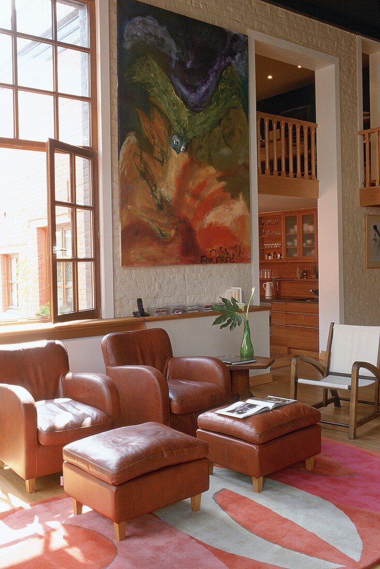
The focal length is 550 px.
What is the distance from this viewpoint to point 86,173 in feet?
18.1

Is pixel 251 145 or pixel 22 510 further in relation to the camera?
pixel 251 145

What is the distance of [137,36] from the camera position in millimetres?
5777

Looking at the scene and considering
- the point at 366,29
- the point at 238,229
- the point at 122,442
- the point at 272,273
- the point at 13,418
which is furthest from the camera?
the point at 272,273

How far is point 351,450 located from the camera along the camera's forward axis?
4.27m

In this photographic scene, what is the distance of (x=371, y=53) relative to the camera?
9.01 metres

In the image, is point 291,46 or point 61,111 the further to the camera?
point 291,46

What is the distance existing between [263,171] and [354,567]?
23.2 ft

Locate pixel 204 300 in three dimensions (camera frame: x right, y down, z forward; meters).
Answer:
(0.17, 0.18, 6.45)

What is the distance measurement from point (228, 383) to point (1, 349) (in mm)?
1848

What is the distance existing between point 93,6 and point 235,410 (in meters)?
4.29

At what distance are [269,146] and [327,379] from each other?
5.69 metres

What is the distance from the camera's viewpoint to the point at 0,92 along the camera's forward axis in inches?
198

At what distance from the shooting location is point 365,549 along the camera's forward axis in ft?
9.18

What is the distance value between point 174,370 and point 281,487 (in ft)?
5.36

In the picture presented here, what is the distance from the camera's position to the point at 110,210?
5602 millimetres

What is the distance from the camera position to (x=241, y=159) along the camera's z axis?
6.75 metres

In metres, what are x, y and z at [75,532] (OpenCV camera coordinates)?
(-0.63, 1.36, 3.04)

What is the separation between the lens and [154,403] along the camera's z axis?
13.7ft

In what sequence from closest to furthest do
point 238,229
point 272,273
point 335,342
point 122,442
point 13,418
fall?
point 122,442 → point 13,418 → point 335,342 → point 238,229 → point 272,273

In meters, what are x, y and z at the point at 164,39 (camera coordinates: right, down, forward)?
(-0.27, -2.67, 6.00)

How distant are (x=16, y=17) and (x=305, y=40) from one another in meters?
4.26

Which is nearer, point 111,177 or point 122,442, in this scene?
point 122,442
